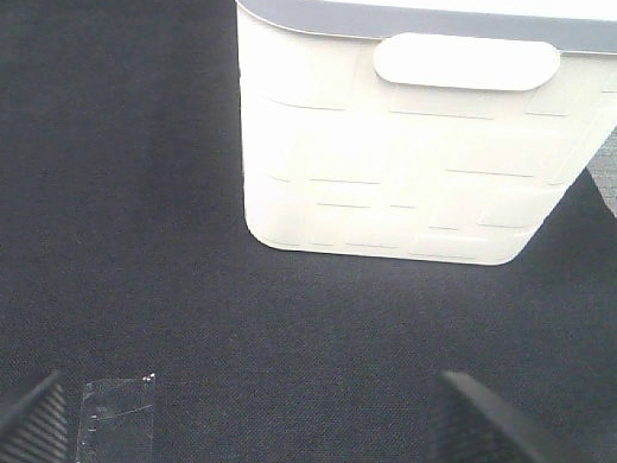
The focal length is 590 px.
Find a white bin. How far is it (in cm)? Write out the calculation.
Location: (414, 139)
Endpoints: (241, 130), (612, 130)
Size in pixels = 612 - 241 = 371 px
Actual size: about 21.4 cm
Depth = focal length * actual size / size in pixels = 590 * 21.4 / 371 = 34.0 cm
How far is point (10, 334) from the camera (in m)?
0.39
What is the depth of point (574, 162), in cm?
35.4
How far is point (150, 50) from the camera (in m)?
0.61
